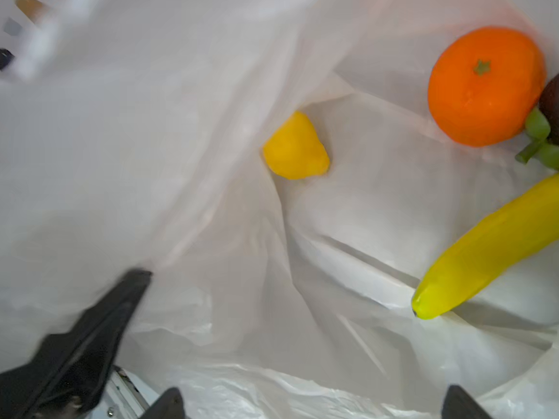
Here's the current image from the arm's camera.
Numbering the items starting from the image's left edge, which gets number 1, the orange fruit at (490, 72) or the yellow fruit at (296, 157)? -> the yellow fruit
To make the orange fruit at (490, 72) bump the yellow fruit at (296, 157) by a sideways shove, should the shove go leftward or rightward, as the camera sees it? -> leftward
